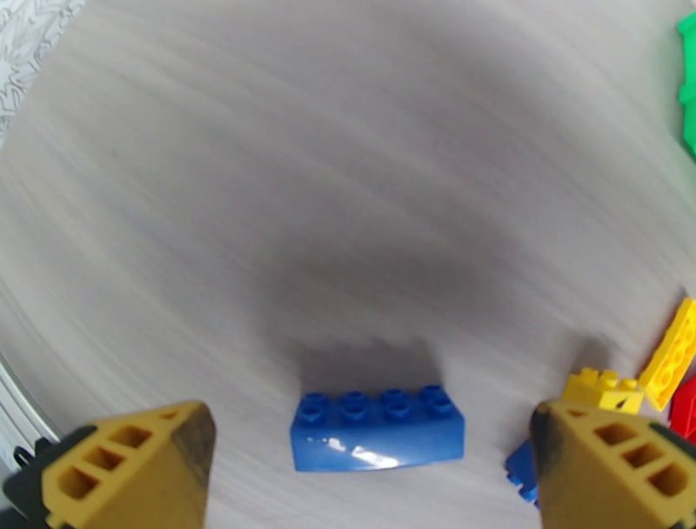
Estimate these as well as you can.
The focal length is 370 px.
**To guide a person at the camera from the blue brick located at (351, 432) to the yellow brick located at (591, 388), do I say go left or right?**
right

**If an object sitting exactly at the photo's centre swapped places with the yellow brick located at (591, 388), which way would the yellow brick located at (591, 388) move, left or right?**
left

